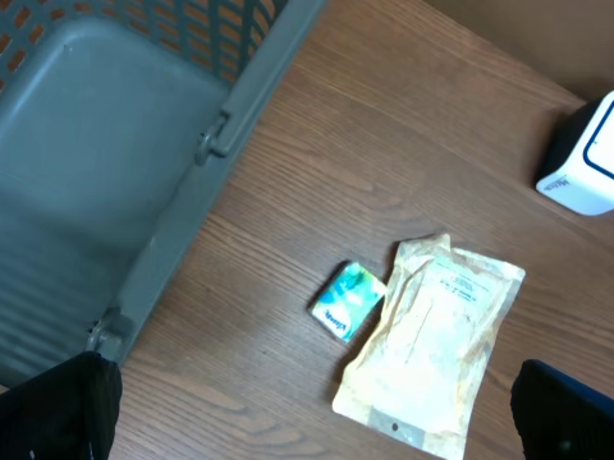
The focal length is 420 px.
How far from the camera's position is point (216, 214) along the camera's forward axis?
461 millimetres

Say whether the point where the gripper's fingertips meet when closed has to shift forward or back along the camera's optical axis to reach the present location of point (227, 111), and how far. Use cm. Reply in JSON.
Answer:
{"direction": "forward", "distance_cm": 9.1}

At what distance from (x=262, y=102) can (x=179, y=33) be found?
10.35 inches

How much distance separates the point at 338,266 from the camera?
472mm

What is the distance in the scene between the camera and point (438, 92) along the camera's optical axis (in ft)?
1.700

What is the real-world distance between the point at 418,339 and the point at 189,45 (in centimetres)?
37.9

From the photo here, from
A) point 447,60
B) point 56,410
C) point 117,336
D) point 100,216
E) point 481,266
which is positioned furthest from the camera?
point 447,60

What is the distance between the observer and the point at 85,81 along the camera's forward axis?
16.85 inches

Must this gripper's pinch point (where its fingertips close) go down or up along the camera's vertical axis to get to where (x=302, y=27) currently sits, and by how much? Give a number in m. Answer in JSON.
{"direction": "up", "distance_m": 0.134}

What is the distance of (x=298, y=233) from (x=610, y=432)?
1.347ft

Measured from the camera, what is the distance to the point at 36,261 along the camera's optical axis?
40.4 cm

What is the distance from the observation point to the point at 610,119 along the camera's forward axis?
453 mm

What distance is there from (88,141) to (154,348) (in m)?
0.224

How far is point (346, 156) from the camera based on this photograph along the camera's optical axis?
0.491 metres

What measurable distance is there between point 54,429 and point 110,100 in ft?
1.389

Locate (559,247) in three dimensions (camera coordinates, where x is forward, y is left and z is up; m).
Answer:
(0.512, -0.316, -0.022)

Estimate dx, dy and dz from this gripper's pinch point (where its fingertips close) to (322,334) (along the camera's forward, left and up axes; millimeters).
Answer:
(364, -18, -81)

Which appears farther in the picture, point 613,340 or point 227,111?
point 613,340

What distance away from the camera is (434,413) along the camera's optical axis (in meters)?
0.439

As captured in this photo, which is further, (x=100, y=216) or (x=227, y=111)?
(x=100, y=216)

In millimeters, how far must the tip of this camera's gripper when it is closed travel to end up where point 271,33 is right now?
167

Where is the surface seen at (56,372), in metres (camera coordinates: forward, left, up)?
(0.080, 0.048, -0.027)

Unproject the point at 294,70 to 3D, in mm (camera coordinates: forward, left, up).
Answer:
(496, 14, 190)

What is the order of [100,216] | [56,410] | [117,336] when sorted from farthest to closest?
[100,216] → [117,336] → [56,410]

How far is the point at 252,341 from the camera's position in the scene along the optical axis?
448mm

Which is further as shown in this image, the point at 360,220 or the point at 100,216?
the point at 360,220

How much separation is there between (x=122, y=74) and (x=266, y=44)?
0.302m
